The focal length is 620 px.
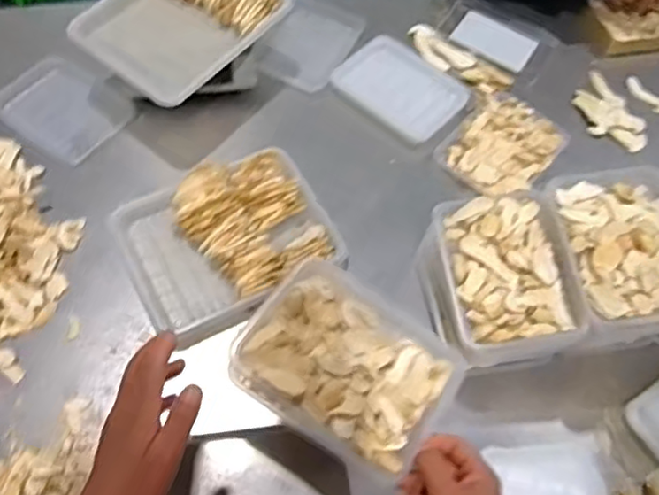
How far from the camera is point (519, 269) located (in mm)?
705

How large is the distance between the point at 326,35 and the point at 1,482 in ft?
2.54

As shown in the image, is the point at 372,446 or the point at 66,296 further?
the point at 66,296

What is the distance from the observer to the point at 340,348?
0.56 metres

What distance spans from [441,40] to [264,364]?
71.7 centimetres

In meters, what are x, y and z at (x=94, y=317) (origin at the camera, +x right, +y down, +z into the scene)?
(-0.295, 0.087, 0.768)

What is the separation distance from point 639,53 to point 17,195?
1013 mm

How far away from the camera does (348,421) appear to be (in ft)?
1.76

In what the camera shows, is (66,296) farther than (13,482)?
Yes

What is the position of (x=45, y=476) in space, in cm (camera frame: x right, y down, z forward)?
(-31.2, 25.2, 67.0)

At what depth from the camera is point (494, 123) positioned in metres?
0.96

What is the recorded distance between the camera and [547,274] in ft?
2.29

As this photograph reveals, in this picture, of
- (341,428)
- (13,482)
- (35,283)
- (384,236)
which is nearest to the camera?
(341,428)

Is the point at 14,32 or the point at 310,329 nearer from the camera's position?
the point at 310,329

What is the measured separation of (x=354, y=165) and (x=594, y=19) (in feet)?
1.71

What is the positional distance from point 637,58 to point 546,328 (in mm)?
642

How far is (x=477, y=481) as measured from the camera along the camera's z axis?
0.51 meters

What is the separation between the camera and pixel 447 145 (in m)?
0.94

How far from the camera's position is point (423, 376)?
1.837ft

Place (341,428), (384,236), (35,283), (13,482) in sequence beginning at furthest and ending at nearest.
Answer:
(384,236)
(35,283)
(13,482)
(341,428)

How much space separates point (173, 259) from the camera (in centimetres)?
81.0

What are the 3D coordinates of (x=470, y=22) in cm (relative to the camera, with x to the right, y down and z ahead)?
(23.9, -38.2, 107.6)

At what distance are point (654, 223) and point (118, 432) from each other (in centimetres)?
59.7
